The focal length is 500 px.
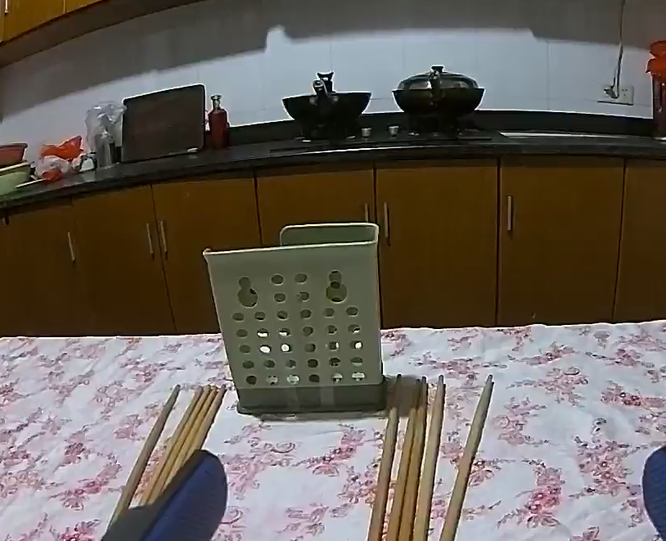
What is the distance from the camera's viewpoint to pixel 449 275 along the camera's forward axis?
158.9cm

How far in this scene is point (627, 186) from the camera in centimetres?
140.1

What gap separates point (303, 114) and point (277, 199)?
347 millimetres

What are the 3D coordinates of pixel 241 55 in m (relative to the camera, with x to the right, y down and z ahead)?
(-0.430, -0.933, 2.040)

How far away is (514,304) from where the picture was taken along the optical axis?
1583 millimetres

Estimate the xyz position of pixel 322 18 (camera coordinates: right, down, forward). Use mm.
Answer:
(-86, -1063, 1947)

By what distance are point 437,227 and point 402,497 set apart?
51.63 inches

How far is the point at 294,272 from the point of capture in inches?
14.79

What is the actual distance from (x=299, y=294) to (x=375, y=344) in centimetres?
7.2

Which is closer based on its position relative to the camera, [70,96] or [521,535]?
[521,535]

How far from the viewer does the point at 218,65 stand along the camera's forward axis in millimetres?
2066

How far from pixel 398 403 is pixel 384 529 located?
0.15m

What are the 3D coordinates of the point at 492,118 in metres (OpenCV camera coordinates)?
(0.635, -0.643, 1.948)

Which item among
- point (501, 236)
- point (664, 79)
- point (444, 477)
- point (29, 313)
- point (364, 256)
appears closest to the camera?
point (444, 477)

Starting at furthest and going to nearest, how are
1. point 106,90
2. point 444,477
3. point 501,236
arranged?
point 106,90 → point 501,236 → point 444,477

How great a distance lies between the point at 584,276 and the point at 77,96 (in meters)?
2.42

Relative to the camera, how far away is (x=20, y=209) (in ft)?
5.79

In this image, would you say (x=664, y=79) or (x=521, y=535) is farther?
(x=664, y=79)

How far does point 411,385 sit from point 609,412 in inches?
6.93

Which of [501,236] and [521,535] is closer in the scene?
[521,535]

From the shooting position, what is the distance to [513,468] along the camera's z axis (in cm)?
31.1

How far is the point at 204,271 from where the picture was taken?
1712 mm

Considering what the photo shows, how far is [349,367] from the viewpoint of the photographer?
1.316ft
